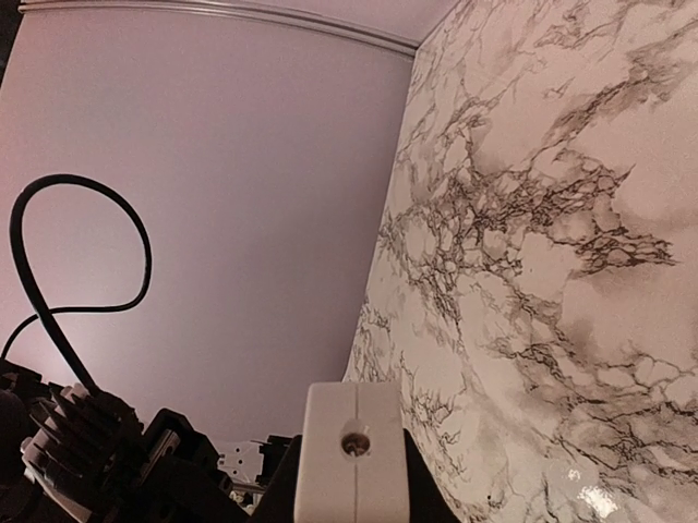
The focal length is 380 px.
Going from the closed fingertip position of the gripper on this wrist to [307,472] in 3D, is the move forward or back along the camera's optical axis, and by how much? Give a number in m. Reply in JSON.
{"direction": "back", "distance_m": 0.036}

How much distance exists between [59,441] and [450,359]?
0.299 metres

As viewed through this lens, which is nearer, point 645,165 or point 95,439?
point 95,439

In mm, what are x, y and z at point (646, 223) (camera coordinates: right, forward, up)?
(147, 139, 17)

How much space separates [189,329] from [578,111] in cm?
71.8

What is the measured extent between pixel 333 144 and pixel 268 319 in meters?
0.357

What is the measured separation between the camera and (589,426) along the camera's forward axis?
147mm

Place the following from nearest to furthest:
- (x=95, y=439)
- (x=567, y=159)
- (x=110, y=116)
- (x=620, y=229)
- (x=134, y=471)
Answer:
(x=95, y=439), (x=134, y=471), (x=620, y=229), (x=567, y=159), (x=110, y=116)

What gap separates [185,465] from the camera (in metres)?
0.141

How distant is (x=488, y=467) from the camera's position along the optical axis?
0.217 m

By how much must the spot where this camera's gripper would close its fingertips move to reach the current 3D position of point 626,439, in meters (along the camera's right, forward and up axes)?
(0.127, 0.028, -0.031)

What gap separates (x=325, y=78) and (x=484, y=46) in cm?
39.7

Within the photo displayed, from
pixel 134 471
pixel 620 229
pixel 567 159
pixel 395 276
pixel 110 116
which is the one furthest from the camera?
pixel 110 116

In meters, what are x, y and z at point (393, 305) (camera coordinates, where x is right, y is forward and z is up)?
(0.071, 0.502, -0.063)

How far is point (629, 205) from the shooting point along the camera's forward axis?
0.493 ft

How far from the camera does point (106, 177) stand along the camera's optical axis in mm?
644

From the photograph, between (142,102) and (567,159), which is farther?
(142,102)

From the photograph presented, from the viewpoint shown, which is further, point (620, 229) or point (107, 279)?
point (107, 279)

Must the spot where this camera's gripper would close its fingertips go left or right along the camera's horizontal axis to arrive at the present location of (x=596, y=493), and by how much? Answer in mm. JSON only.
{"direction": "right", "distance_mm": 120}

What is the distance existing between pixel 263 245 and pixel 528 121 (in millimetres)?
535

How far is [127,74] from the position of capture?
62.4 cm

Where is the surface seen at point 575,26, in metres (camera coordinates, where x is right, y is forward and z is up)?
(0.167, 0.196, 0.165)

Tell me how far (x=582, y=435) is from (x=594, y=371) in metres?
0.034

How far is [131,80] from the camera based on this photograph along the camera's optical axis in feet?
2.056

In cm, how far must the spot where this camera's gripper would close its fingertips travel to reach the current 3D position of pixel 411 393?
30.5

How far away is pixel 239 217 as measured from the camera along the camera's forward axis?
2.247 ft

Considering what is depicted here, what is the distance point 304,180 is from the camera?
0.689 m
